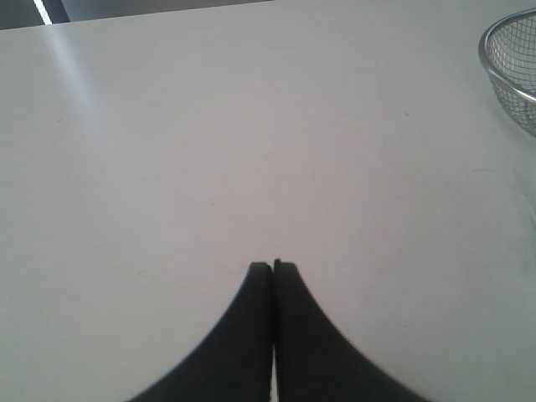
**Question:** If I want the jaws centered on the basket at pixel [494, 72] vertically in the wrist view, how far up or down do I go, in centimetres? Leave out the unit. Count up as positive.
**Answer:** 3.8

**Question:** Compute the lateral displacement of the basket at pixel [494, 72] from the center of the fingertips. Use centimetres. Leave out the unit. Count left as positive.
**Answer:** -17.5

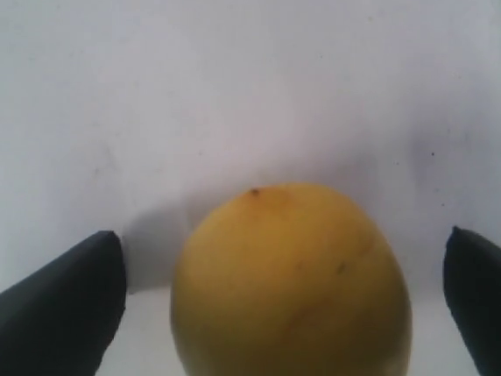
**Question:** Compute the lateral displacement of the lemon at pixel [293, 284] from the center of the fingertips. Use centimetres. Leave out the unit. Positive means left.
**Answer:** -0.1

